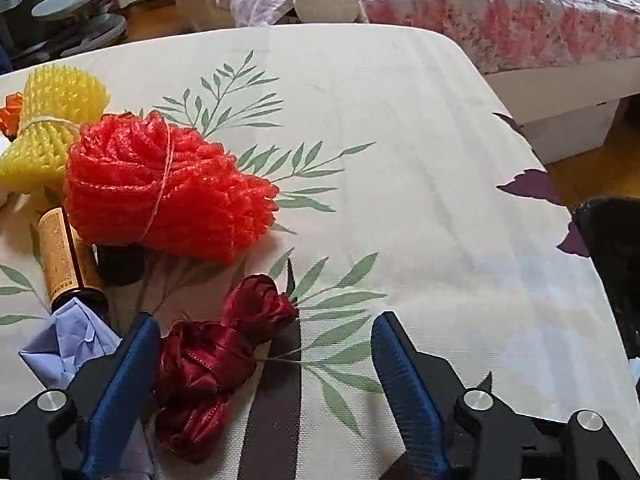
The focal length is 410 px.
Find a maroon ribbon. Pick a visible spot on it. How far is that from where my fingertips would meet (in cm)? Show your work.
Where the fingertips would meet: at (270, 331), depth ~ 12.9 cm
Maroon ribbon: at (213, 361), depth ~ 11.8 cm
Forward = object depth - fingertip depth = 11.8 - 12.9 = -1.1 cm
Right of the fingertips ~ -1.7 cm
Down from the fingertips ~ 0.7 cm
Straight-line distance = sqrt(forward**2 + right**2 + down**2) = sqrt((-1.1)**2 + (-1.7)**2 + 0.7**2) = 2.1 cm
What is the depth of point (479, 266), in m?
0.156
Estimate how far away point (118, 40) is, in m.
2.116
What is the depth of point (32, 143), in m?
0.172
